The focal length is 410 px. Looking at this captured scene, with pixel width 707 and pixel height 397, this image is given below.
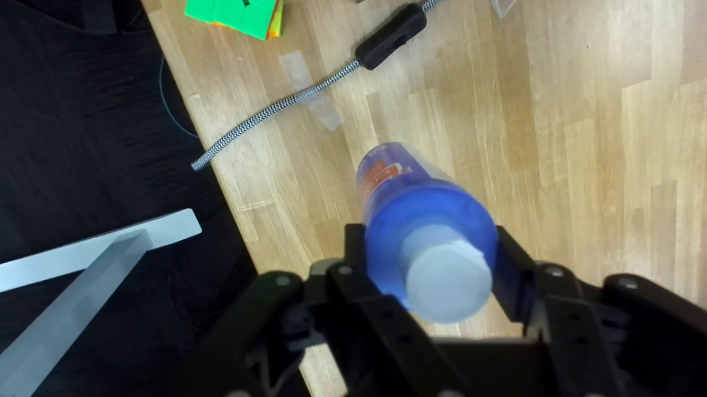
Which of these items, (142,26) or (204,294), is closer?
(142,26)

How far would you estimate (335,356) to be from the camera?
4.81 inches

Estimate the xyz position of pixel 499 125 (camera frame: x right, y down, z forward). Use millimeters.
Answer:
(131, -68, 365)

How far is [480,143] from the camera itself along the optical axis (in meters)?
0.370

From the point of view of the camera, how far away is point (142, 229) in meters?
1.109

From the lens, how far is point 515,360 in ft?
0.296

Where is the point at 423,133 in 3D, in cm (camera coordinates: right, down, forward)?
(6.2, -6.1, 36.2)

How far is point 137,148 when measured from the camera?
105.6cm

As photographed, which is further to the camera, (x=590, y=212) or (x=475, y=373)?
(x=590, y=212)

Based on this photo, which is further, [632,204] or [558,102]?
[632,204]

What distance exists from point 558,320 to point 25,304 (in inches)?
59.98

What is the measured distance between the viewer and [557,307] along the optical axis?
9.9 centimetres

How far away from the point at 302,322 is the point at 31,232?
1.335m

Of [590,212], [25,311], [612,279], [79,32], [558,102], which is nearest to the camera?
[612,279]

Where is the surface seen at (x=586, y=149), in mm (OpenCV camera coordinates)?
(219, -48, 381)

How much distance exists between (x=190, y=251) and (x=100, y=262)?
269 millimetres

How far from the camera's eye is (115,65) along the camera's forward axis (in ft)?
3.203

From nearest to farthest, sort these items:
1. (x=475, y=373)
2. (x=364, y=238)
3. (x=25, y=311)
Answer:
(x=475, y=373), (x=364, y=238), (x=25, y=311)

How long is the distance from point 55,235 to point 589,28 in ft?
4.322

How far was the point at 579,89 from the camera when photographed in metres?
0.358

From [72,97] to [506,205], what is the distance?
1064 mm

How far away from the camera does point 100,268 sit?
35.68 inches
